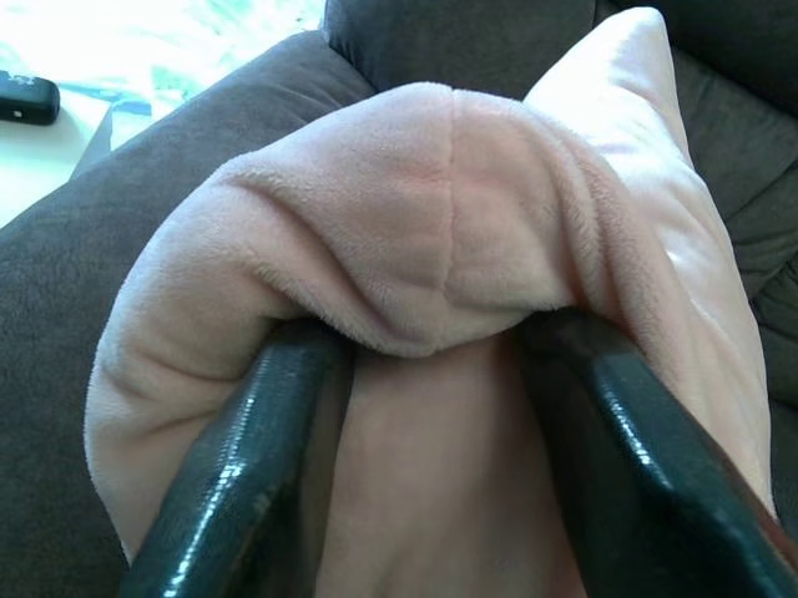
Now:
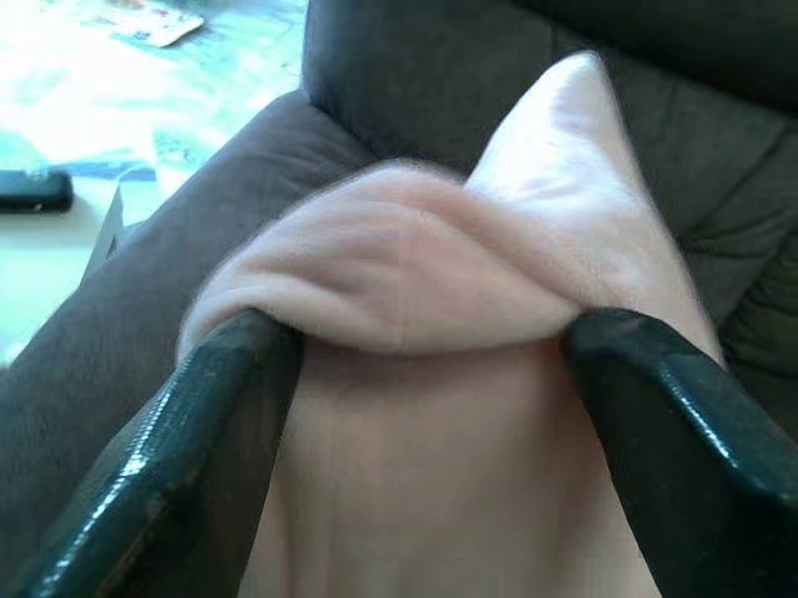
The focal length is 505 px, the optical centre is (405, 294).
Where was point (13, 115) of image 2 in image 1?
[1, 21]
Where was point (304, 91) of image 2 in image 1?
[324, 31]
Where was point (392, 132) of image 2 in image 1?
hidden
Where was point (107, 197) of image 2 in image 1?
[96, 117]
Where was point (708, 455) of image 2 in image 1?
on the gripper
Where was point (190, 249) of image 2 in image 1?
[184, 168]
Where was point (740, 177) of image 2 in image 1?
[759, 188]
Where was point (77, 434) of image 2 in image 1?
[32, 344]
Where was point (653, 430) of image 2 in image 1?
on the gripper
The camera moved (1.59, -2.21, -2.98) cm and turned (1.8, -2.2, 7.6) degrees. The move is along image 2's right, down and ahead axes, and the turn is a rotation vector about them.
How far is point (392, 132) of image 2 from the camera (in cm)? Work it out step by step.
Match in image 1: hidden, so can't triangulate
Depth by eye ≈ 60.0 cm
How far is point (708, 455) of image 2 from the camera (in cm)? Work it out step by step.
Match in image 1: it moves with the camera, so can't triangulate
Depth by eye ≈ 5.9 cm
